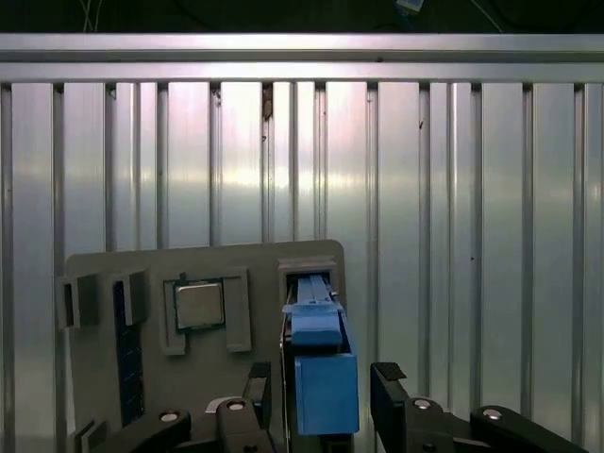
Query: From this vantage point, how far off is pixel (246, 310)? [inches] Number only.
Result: 10.6
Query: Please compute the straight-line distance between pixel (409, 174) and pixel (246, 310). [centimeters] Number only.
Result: 15.8
